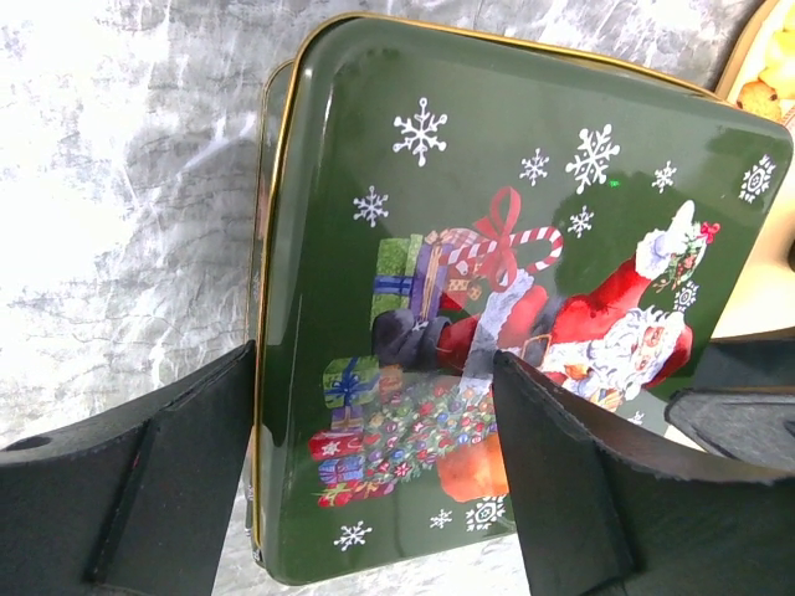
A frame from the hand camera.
Compared with the jaws, the green tin at 478,195 is off to the right.
